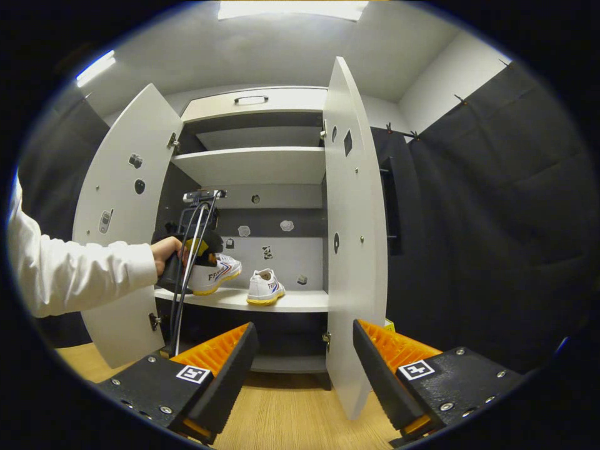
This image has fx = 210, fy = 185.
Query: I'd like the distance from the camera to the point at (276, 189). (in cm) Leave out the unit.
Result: 80
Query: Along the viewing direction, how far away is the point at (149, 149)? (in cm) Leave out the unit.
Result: 39
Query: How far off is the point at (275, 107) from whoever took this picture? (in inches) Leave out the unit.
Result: 21
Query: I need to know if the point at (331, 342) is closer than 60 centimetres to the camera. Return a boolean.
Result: True
